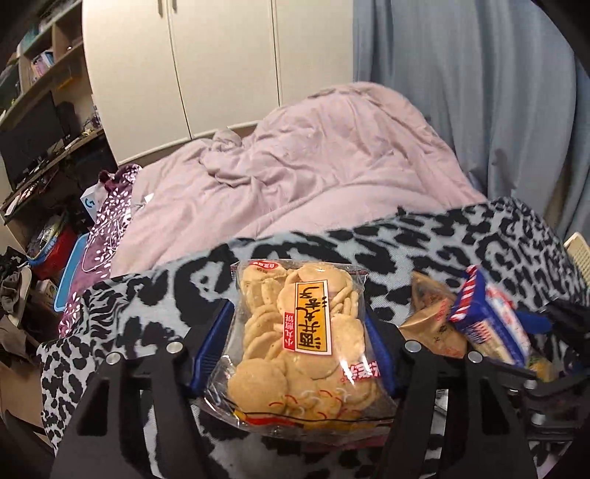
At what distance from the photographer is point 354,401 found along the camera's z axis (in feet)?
0.228

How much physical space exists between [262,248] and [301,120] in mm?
628

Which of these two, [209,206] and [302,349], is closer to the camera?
[302,349]

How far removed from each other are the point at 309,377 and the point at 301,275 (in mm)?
50

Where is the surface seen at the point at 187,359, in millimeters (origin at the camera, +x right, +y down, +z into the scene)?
(-39, 42, 68)

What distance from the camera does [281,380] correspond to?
7.2 centimetres

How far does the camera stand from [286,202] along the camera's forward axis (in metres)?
0.495

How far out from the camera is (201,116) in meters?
0.876

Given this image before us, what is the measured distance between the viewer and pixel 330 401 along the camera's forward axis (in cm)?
6.9

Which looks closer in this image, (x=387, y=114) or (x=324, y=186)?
(x=324, y=186)

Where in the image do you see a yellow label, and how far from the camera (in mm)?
(302, 338), 86 mm

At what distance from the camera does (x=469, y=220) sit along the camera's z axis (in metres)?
0.226

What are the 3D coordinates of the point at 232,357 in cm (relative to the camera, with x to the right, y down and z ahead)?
(-2.5, 4.7, 8.3)

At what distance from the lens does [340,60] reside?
0.815 metres

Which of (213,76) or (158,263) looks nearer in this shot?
(158,263)

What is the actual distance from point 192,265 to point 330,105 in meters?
0.687

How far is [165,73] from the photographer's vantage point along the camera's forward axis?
661mm

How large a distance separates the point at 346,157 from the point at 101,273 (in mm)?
832
